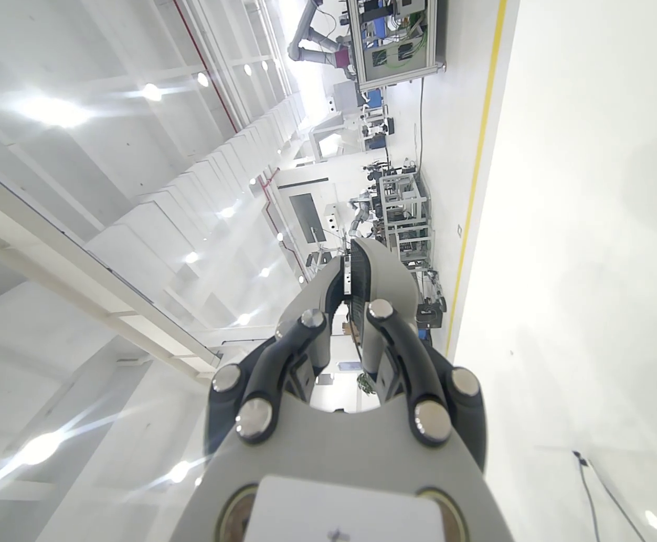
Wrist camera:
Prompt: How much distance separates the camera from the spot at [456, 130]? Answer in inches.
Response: Roughly 86.5in.

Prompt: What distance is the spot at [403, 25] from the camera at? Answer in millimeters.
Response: 2202mm or so.

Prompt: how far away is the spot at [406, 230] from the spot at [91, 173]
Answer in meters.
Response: Around 5.665m.

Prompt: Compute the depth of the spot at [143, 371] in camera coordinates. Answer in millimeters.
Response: About 5153mm from the camera.

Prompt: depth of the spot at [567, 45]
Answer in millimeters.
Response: Approximately 172mm.

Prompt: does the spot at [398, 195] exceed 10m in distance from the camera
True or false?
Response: False

